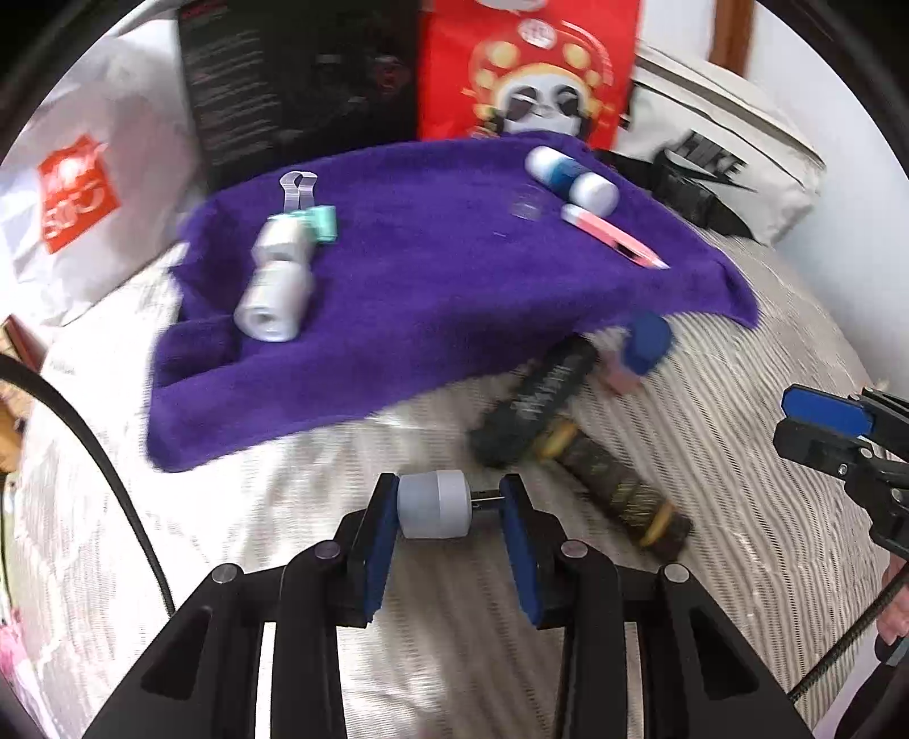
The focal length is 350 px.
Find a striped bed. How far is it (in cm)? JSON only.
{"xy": [709, 455], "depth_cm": 14.0}
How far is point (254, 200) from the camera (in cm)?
21.1
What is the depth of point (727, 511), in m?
0.123
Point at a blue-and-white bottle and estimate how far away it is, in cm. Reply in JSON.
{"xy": [571, 179], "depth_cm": 22.4}
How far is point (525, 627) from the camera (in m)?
0.103
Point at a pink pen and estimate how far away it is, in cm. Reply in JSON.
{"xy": [614, 236], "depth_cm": 20.9}
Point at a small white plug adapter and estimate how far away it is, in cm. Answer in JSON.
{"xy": [434, 505], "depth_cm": 10.2}
